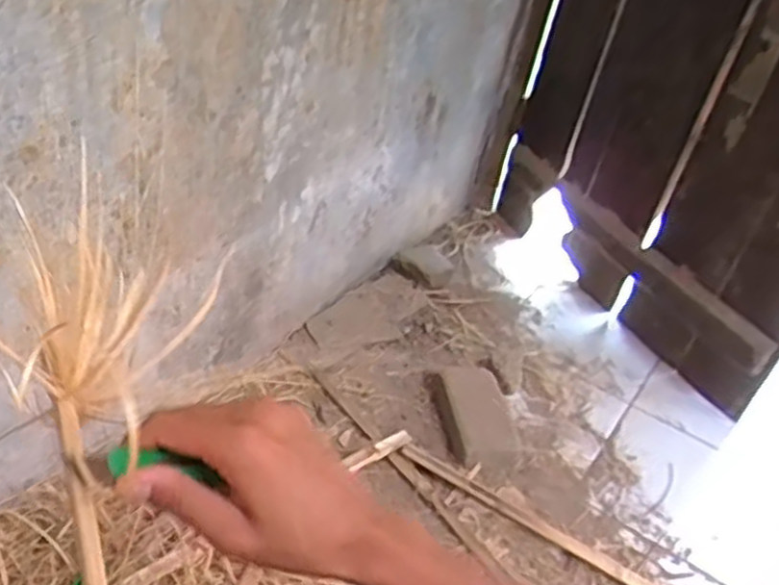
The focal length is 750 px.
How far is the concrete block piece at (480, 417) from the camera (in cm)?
134.3
